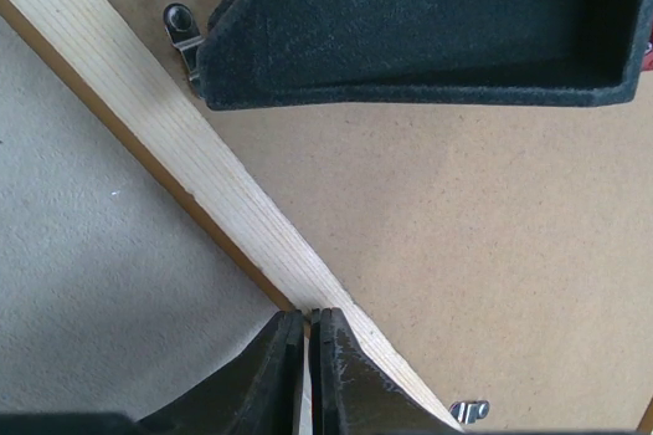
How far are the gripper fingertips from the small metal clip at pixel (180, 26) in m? 0.082 m
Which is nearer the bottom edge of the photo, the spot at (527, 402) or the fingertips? the spot at (527, 402)
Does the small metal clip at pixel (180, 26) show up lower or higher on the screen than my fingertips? higher
